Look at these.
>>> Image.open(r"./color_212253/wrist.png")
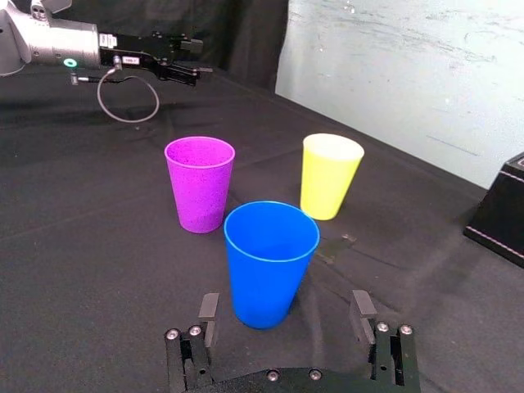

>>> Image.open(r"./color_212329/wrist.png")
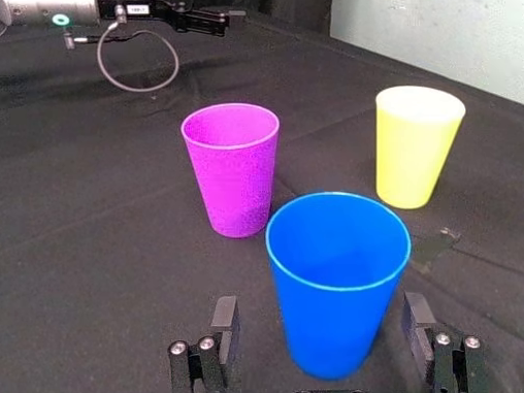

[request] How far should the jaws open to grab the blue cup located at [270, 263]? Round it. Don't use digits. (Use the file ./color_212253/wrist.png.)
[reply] six centimetres
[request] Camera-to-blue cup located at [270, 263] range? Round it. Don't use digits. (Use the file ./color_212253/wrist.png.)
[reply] nineteen centimetres
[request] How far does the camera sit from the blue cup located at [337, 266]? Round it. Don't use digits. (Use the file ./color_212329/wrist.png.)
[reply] twenty-three centimetres
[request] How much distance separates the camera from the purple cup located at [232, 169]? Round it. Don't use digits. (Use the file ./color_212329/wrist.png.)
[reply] twenty-five centimetres
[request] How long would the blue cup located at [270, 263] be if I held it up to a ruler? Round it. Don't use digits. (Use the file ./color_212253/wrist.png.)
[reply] nine centimetres
